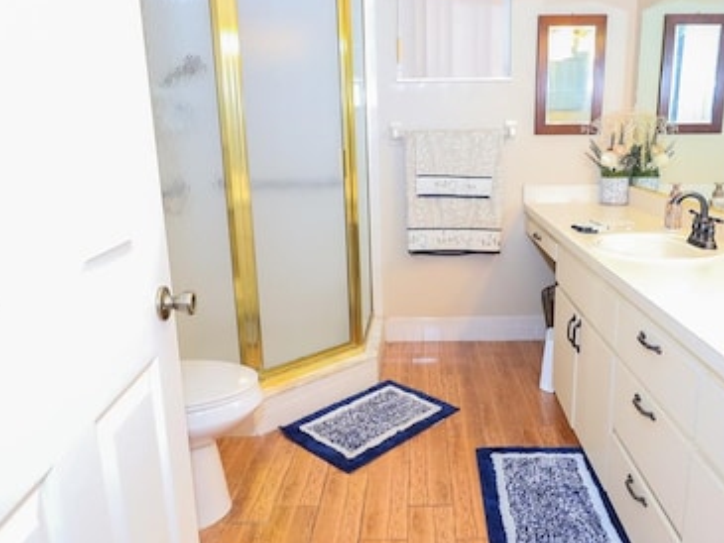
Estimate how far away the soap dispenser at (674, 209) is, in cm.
211.1
